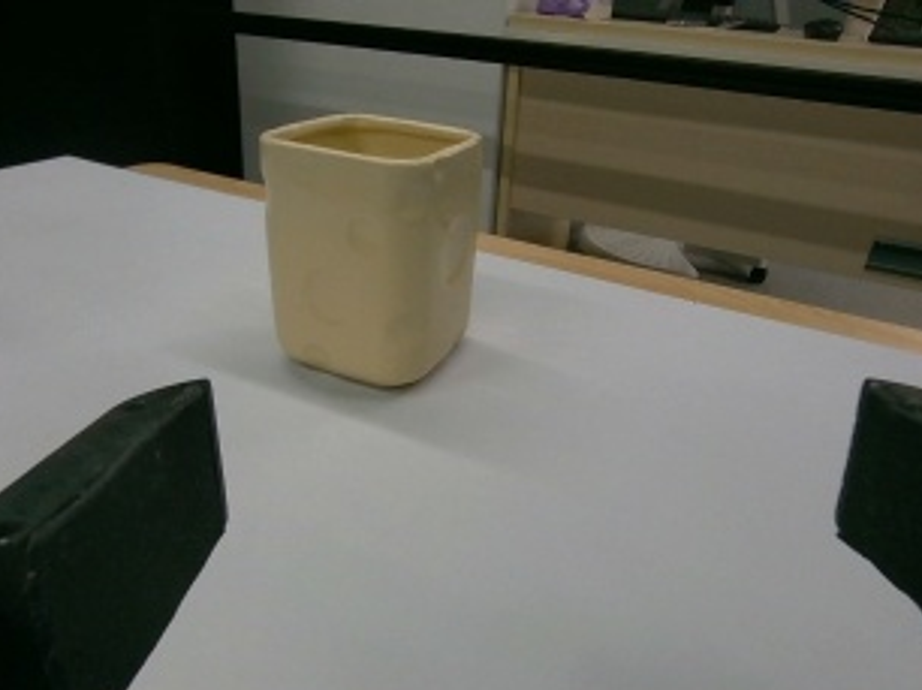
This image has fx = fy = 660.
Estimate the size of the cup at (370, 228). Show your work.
Physical size ≈ 13.5 cm
Edges: (370, 116), (370, 384)
Apparent size = 384 − 116 = 268 px
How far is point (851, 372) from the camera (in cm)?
35.5
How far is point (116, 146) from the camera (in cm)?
149.2
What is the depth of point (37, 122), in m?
1.349
